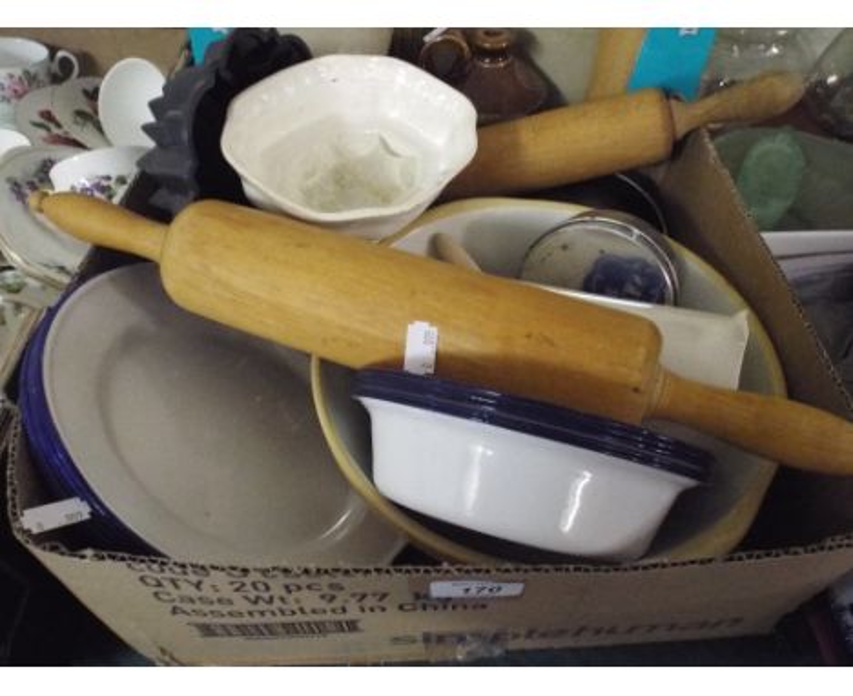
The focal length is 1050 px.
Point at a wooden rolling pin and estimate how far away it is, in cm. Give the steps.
Pixel: (607, 135)
Endpoints: (447, 186), (801, 84)
Span in pixels = sqrt((801 - 447)^2 + (186 - 84)^2) = 368 px
Actual span: about 28.3 cm
Distance from the camera = focal length * actual span / span in pixels = 1050 * 28.3 / 368 = 80.7 cm
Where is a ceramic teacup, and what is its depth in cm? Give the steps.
Pixel: (97, 172)
Endpoints: (51, 181), (144, 152)
Span in pixels = sqrt((144 - 51)^2 + (181 - 152)^2) = 97 px
Actual span: about 7.6 cm
Distance from the camera = focal length * actual span / span in pixels = 1050 * 7.6 / 97 = 82.3 cm
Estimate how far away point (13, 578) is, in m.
0.748
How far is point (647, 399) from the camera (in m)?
0.629
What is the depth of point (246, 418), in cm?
77.0
